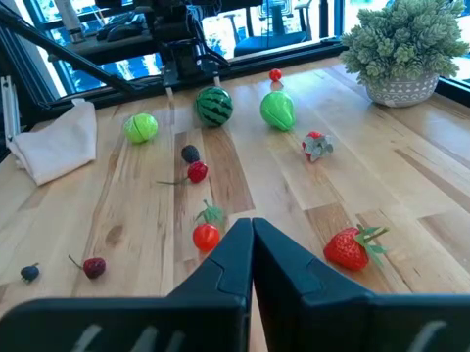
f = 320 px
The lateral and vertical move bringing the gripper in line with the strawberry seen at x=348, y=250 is 3.3 inches right and 3.3 inches down.
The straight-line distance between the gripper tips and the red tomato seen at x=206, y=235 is 7.3 inches.
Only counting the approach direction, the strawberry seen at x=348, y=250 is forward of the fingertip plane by 4.4 inches.
